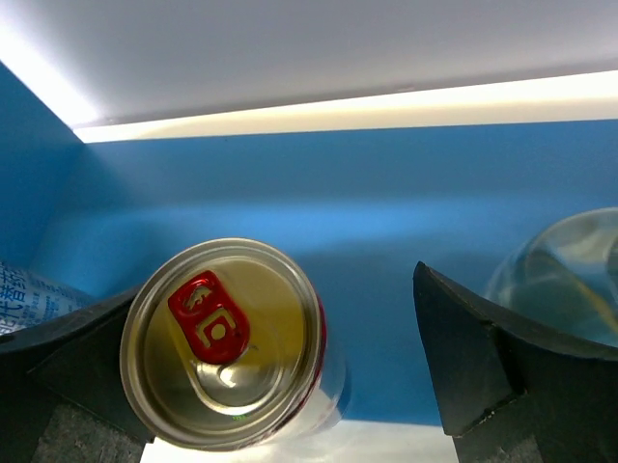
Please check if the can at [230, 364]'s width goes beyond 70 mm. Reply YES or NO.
NO
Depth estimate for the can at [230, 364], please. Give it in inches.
3.5 in
